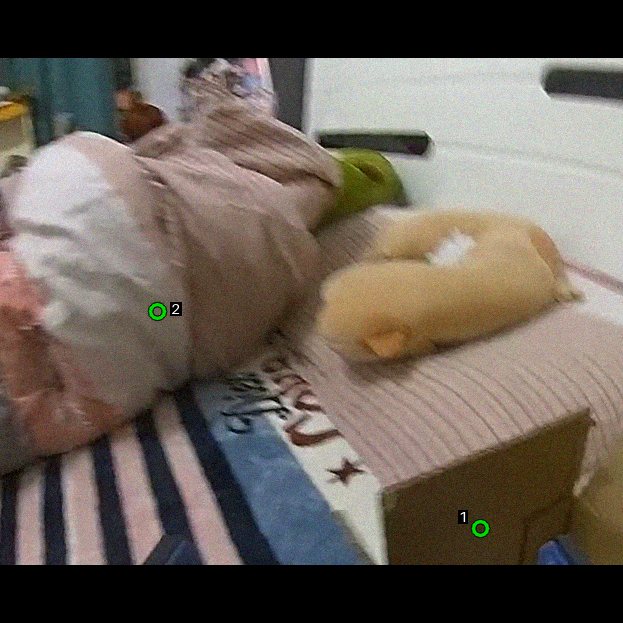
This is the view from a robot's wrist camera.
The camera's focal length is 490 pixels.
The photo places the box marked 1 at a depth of 9.1 inches.
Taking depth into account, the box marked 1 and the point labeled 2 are 16.6 inches apart.
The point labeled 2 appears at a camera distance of 21.0 inches.
